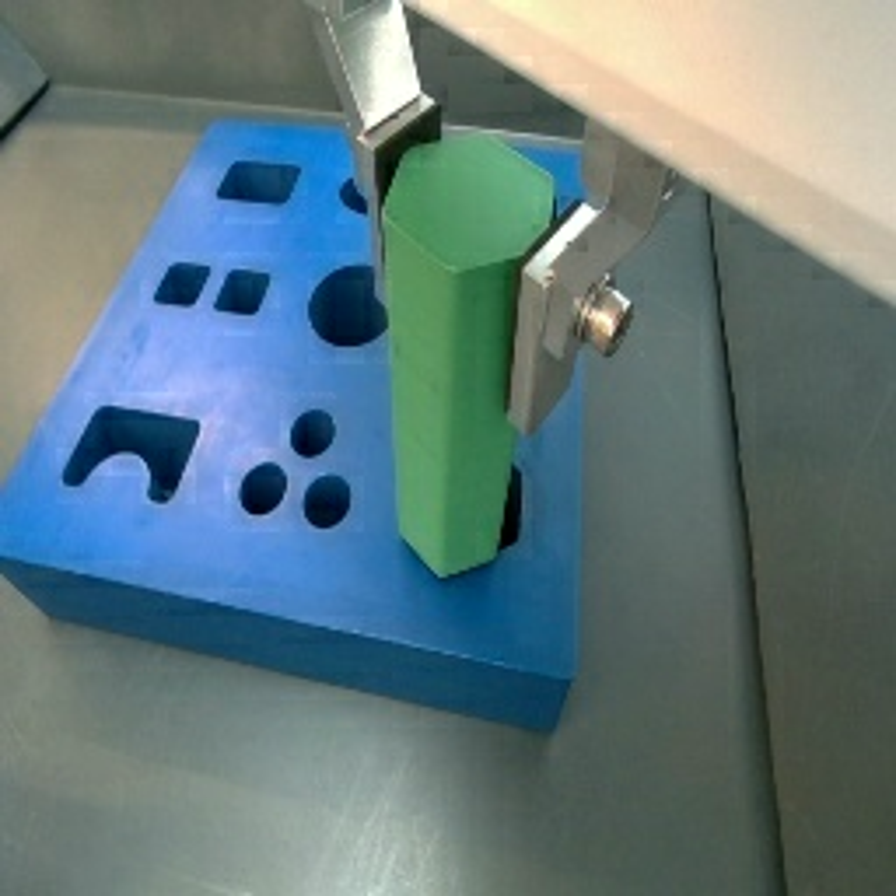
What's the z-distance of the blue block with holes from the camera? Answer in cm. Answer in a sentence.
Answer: The distance from the camera to the blue block with holes comes out to 21.8 cm.
